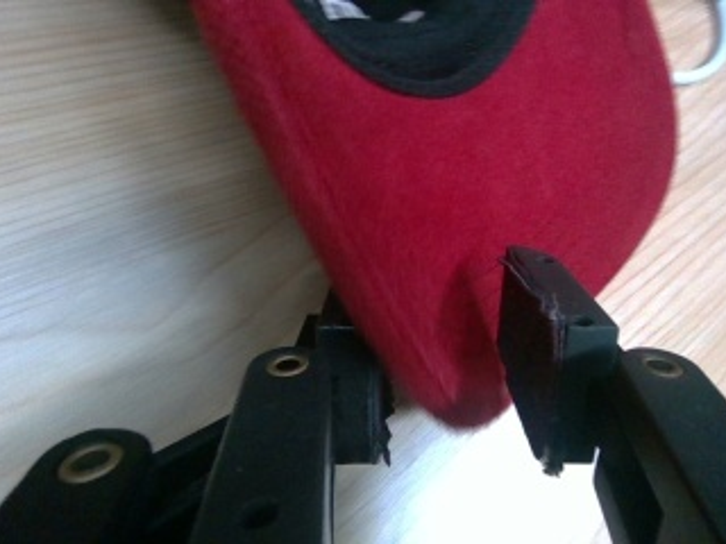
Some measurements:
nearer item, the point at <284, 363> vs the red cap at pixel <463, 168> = the point at <284, 363>
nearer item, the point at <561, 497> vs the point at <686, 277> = the point at <561, 497>
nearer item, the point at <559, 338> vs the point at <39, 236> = the point at <559, 338>
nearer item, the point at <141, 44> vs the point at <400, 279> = the point at <400, 279>
